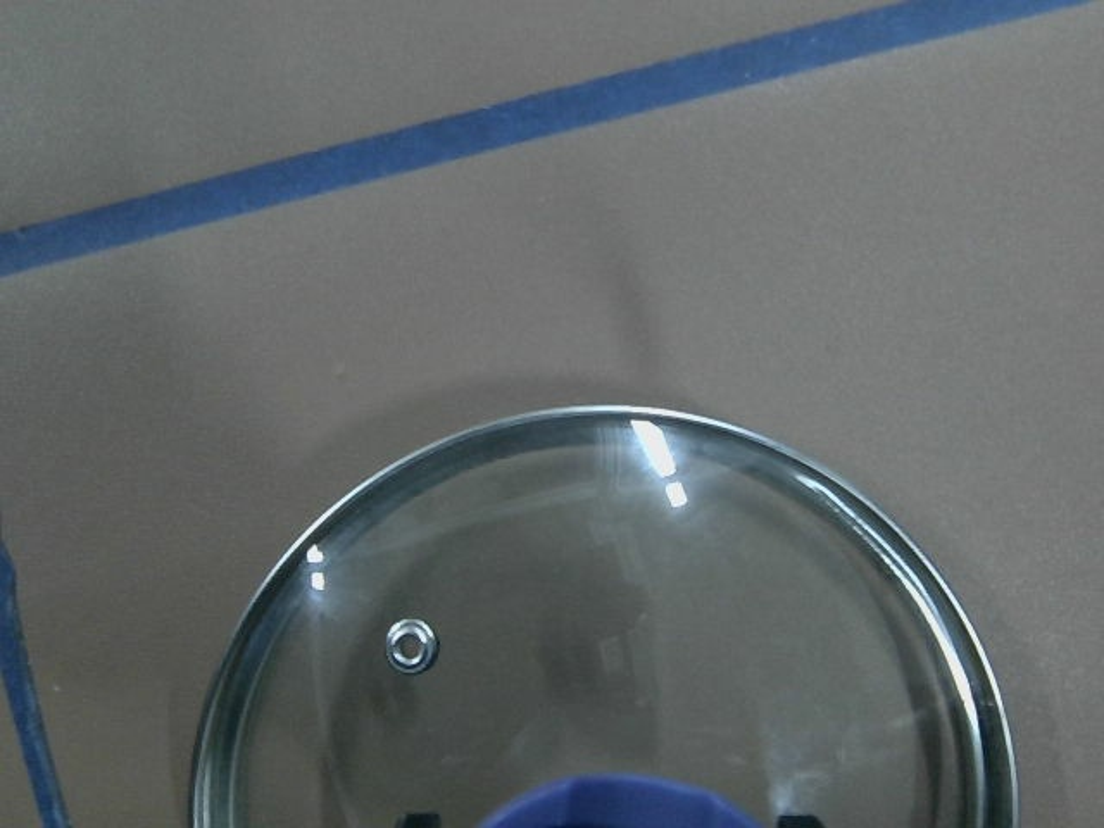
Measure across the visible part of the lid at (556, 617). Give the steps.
Real size ≈ 16.5 cm
Edge pixels: (244, 617), (963, 617)
Apparent size = 963 - 244 = 719 px
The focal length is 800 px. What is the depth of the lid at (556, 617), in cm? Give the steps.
Depth = focal length · real size / apparent size = 800 · 16.5 / 719 = 18.4 cm
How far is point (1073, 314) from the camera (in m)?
0.182
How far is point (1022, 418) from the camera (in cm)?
18.3
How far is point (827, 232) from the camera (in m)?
0.182
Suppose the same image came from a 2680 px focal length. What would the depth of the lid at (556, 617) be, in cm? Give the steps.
Depth = focal length · real size / apparent size = 2680 · 16.5 / 719 = 61.5 cm
